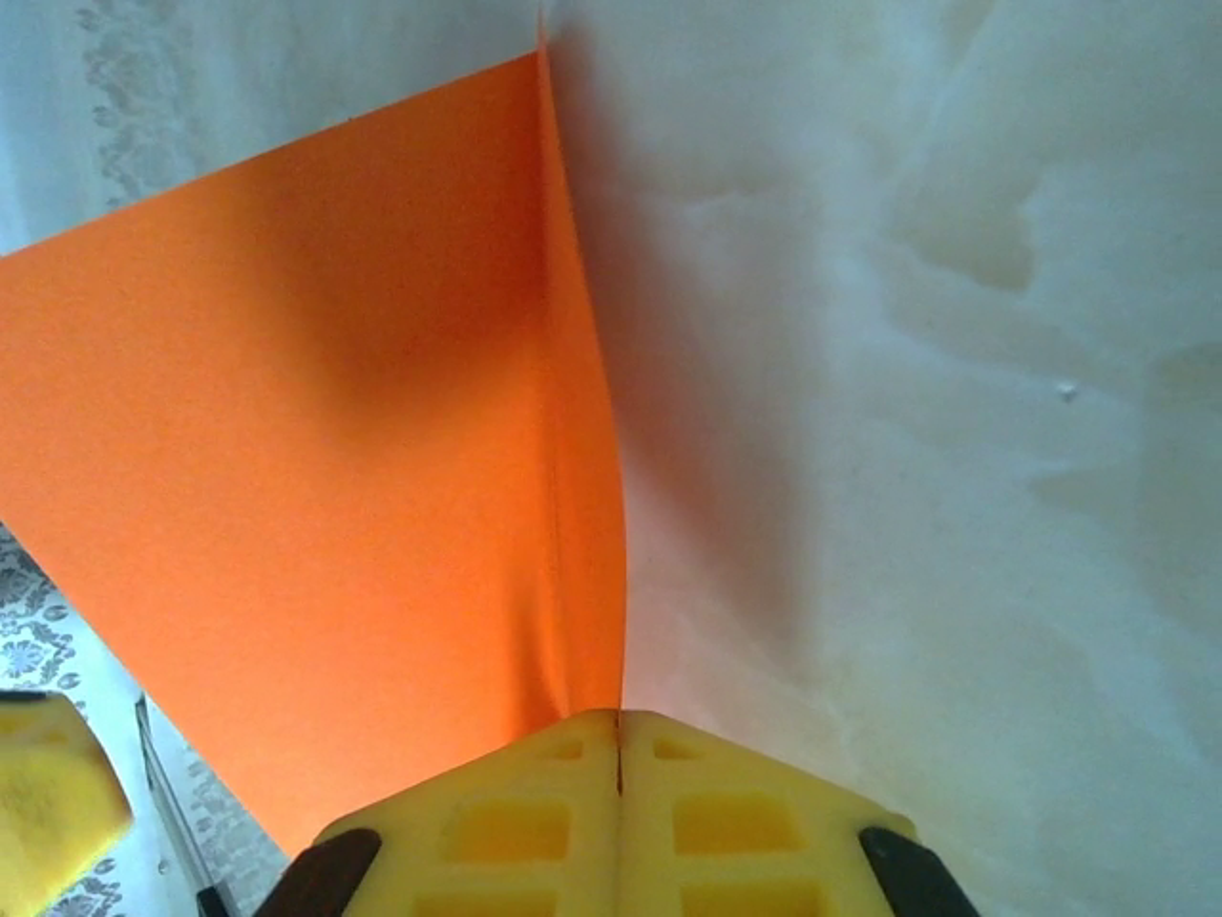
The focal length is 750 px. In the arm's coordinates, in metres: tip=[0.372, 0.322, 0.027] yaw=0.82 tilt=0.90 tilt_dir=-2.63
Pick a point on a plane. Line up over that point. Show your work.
Plane: pixel (325, 497)
Going straight down, the gripper lands at: (699, 710)
Offset right in the image ≈ -0.040 m
Offset up in the image ≈ 0.028 m
Image right, in the arm's axes = (cos(yaw), sin(yaw)) = (cos(0.82), sin(0.82)) = (0.682, 0.731)
Image up, in the arm's axes = (-sin(yaw), cos(yaw)) = (-0.731, 0.682)
Move = offset right · image right + offset up · image up = -0.040 · (0.682, 0.731) + 0.028 · (-0.731, 0.682) = (-0.048, -0.010) m
Target = tip + move = (0.372, 0.322) + (-0.048, -0.010) = (0.324, 0.312) m
Length of the move = √((-0.048)² + (-0.010)²) = 0.049 m
Already lined up (within 0.02 m)? 0.049 ≥ 0.02, so no
